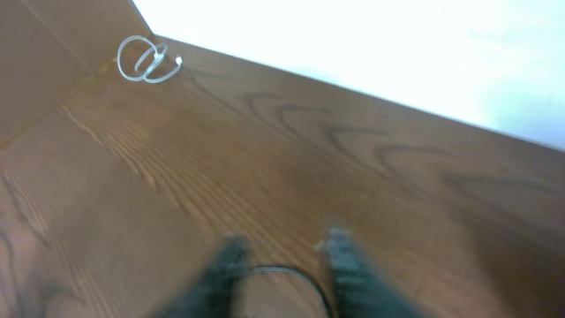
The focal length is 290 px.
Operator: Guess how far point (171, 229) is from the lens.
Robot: Approximately 44.8 cm.
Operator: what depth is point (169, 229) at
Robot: Approximately 44.9 cm.
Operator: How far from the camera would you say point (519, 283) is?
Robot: Approximately 29.9 cm.
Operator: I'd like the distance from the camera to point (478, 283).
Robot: Approximately 30.8 cm.
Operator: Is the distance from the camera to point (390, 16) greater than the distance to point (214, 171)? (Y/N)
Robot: N.
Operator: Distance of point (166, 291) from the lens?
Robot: Approximately 39.0 cm.
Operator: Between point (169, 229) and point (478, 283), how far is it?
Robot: Approximately 41.3 cm.
